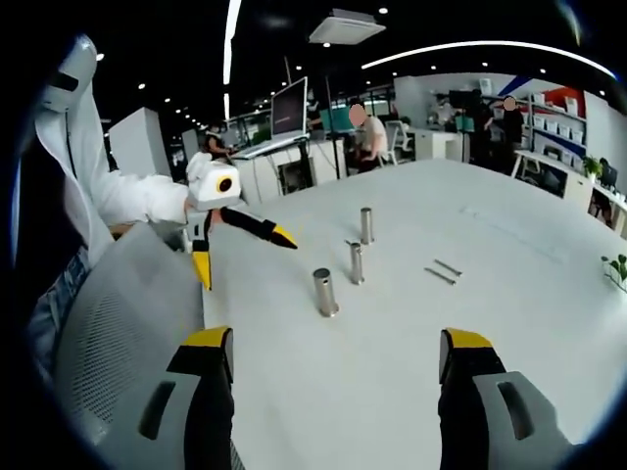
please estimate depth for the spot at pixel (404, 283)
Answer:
Approx. 27.3 cm
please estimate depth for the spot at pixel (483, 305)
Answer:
Approx. 20.7 cm
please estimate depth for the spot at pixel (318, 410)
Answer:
Approx. 14.6 cm
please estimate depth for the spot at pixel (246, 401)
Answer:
Approx. 15.4 cm
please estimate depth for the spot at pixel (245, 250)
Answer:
Approx. 41.0 cm
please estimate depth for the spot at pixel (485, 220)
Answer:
Approx. 37.5 cm
